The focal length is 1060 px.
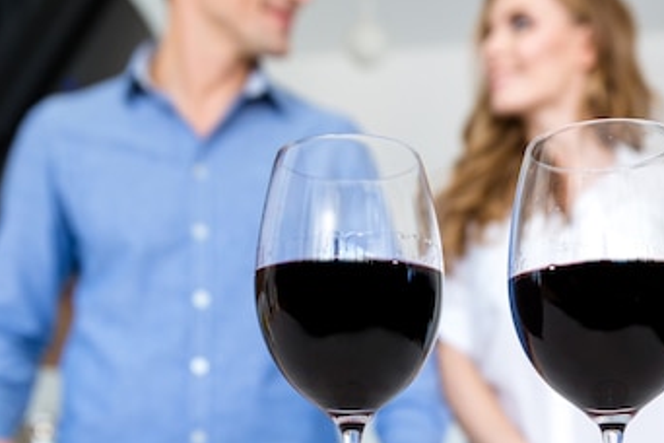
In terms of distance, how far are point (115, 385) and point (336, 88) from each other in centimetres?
395

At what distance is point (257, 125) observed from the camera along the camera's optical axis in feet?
5.76

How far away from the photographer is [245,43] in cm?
181

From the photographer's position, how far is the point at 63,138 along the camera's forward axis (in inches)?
65.8

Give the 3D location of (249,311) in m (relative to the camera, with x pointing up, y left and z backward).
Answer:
(-0.14, 0.13, -1.62)

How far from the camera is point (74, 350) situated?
162cm

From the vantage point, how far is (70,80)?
8.46 ft

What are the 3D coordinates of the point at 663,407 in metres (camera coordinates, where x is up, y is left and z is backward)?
(-0.27, -0.49, -1.59)

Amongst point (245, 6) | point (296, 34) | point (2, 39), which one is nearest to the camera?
point (245, 6)

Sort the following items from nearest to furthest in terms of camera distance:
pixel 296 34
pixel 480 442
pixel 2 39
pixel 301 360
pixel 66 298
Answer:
pixel 301 360 < pixel 480 442 < pixel 2 39 < pixel 66 298 < pixel 296 34

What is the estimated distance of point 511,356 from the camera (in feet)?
5.26

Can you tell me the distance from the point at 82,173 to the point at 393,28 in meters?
3.58

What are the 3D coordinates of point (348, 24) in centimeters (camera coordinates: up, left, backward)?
(92, -7, -501)

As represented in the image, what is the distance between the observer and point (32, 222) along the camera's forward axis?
1597 mm

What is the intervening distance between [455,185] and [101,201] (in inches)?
22.2

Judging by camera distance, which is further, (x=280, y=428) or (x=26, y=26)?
(x=26, y=26)

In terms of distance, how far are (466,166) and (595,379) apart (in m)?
1.25

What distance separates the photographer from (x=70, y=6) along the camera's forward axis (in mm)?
2485

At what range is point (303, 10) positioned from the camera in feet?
15.6

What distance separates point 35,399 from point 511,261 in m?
2.65

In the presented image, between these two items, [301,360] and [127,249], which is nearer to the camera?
[301,360]

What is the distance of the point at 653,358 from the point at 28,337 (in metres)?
1.16

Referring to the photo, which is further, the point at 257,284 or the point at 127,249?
the point at 127,249
